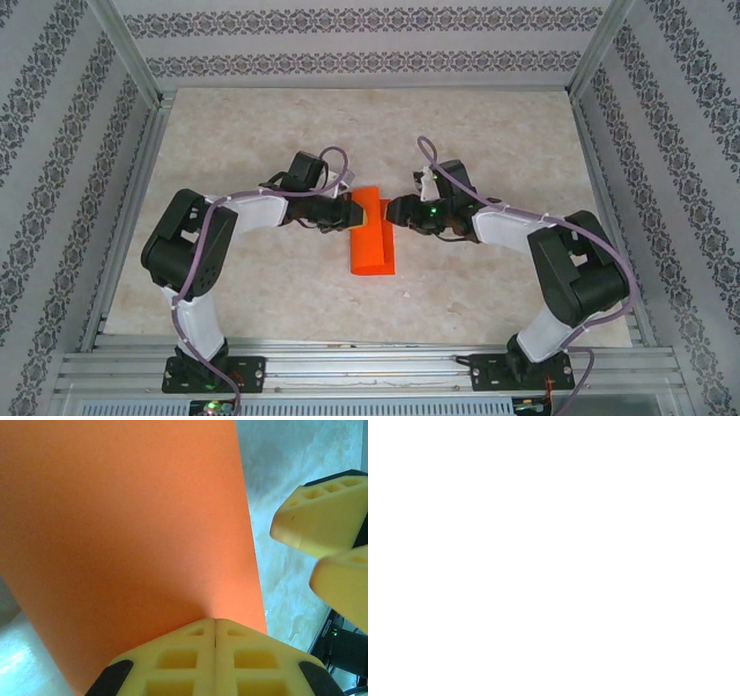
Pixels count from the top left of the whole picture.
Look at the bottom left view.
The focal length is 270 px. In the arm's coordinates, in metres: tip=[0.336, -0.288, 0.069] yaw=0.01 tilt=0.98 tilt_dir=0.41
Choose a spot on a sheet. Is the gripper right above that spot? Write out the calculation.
Sheet: at (123, 492)
Where the gripper would land: (123, 599)
Error right in the picture ≈ -0.021 m
Error up in the picture ≈ 0.048 m
Picture right, in the arm's axes = (cos(yaw), sin(yaw)) = (cos(0.01), sin(0.01)) = (1.000, 0.010)
Picture up, in the arm's axes = (-sin(yaw), cos(yaw)) = (-0.010, 1.000)
Move = error right · picture right + error up · picture up = -0.021 · (1.000, 0.010) + 0.048 · (-0.010, 1.000) = (-0.021, 0.048) m
New position = tip + move = (0.336, -0.288) + (-0.021, 0.048) = (0.315, -0.240) m
Length of the move = √((-0.021)² + 0.048²) = 0.052 m
Lined up (within 0.02 m)? 0.052 ≥ 0.02, so no
